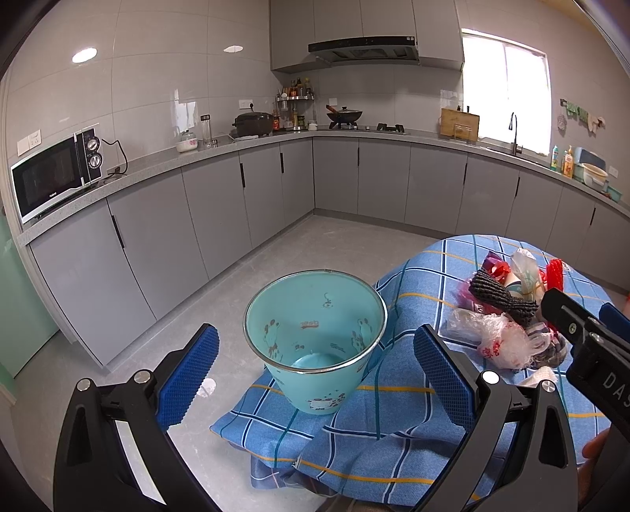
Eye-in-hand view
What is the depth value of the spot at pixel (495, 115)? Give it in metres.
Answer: 1.43
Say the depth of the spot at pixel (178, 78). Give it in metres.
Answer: 1.14
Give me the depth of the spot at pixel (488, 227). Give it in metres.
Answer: 1.50
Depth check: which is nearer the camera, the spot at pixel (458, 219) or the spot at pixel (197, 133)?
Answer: spot at pixel (197, 133)
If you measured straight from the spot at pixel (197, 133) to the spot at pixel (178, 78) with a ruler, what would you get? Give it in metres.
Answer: 0.48
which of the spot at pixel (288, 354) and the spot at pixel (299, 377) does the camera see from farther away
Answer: spot at pixel (288, 354)
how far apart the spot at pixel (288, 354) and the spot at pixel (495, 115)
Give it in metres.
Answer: 2.42
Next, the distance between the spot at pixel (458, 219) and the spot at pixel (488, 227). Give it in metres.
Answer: 0.26
